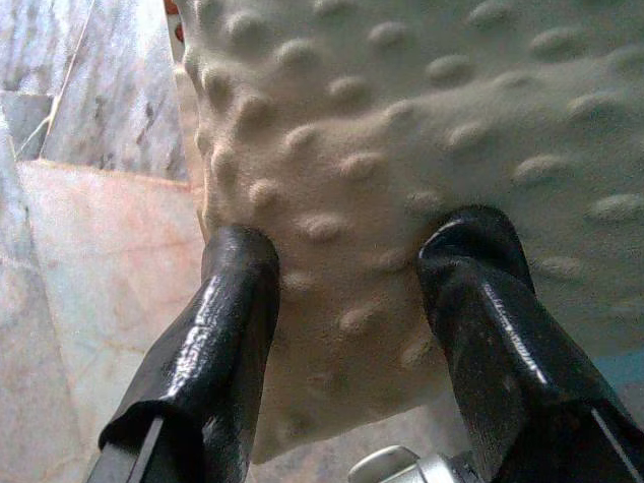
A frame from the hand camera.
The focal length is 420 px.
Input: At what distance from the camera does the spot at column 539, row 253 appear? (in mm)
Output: Approximately 96 mm
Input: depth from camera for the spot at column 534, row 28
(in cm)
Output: Approximately 10.5 cm
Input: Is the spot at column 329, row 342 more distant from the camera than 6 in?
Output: No
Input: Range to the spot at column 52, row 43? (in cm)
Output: Approximately 59.6 cm
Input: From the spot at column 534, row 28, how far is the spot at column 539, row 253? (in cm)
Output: Approximately 5.8 cm
